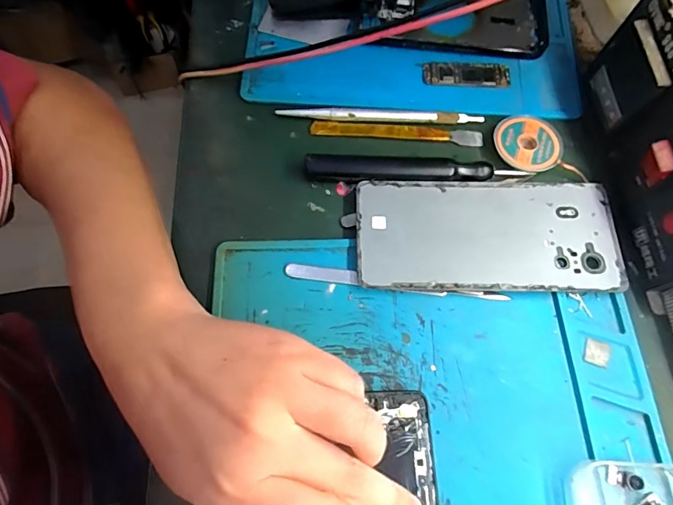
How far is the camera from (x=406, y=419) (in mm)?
234

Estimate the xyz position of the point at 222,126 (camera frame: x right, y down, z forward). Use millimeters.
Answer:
(-82, -91, 308)

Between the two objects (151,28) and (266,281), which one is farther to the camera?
(151,28)

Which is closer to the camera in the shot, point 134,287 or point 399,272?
point 134,287

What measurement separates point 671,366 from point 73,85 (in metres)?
0.421

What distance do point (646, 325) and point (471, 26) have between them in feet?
0.801

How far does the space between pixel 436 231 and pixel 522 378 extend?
98 millimetres

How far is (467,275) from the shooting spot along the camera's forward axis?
0.262 m

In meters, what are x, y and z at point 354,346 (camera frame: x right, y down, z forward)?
(0.011, 0.055, 0.252)

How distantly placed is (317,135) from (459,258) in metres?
0.130

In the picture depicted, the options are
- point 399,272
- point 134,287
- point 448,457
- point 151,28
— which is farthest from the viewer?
point 151,28

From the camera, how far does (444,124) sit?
30.8 centimetres

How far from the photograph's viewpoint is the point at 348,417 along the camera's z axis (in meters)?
0.183

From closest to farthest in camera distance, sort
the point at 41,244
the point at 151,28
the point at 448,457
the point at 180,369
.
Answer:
the point at 180,369 < the point at 448,457 < the point at 41,244 < the point at 151,28

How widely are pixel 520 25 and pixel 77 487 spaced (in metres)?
0.536

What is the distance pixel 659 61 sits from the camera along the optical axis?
0.793 ft

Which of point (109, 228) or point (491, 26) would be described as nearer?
point (109, 228)

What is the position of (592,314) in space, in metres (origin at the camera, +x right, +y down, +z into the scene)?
(0.153, 0.037, 0.263)

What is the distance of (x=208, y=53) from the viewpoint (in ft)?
1.087

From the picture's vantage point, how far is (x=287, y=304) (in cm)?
26.0

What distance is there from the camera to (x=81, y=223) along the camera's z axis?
8.75 inches

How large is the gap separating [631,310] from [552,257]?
2.17 inches

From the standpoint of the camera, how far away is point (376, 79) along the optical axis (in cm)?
31.8
